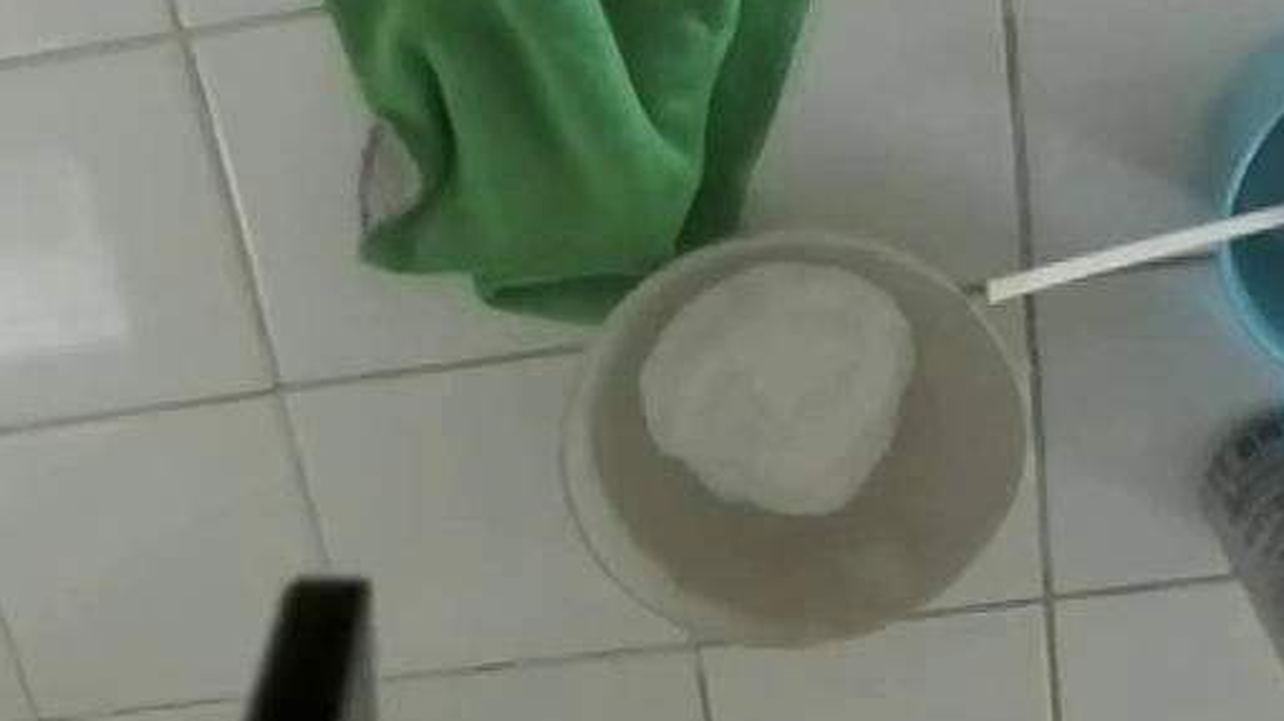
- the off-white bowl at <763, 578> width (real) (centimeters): 13.0
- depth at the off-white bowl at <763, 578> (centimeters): 54.0
